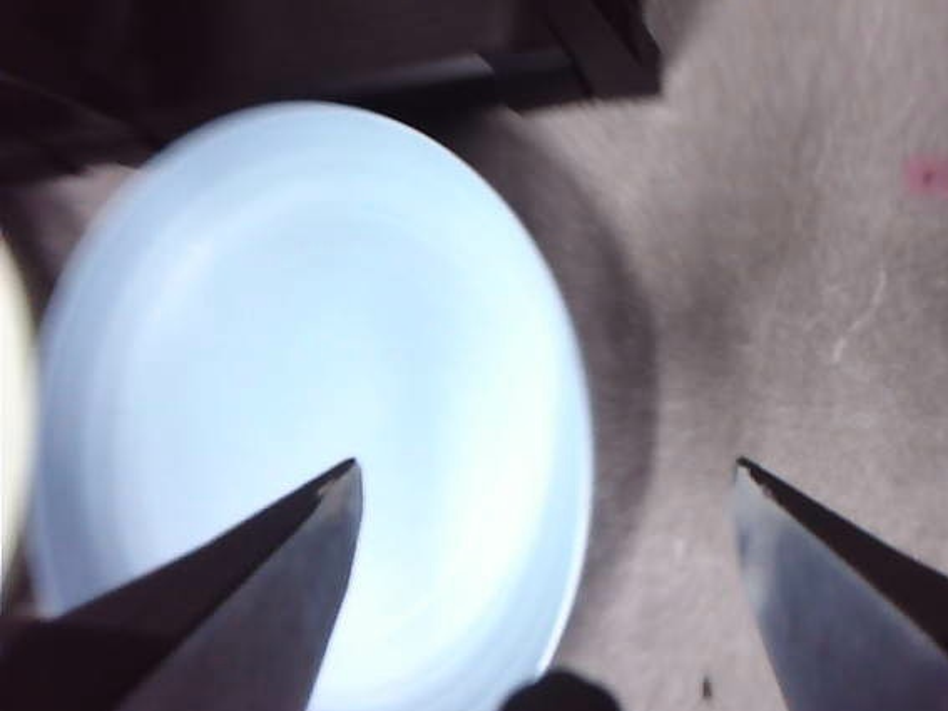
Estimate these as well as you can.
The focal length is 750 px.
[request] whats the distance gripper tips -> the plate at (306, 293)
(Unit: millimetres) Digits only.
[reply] 147
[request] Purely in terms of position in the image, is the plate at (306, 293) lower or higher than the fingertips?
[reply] higher
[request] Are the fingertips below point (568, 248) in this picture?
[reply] yes
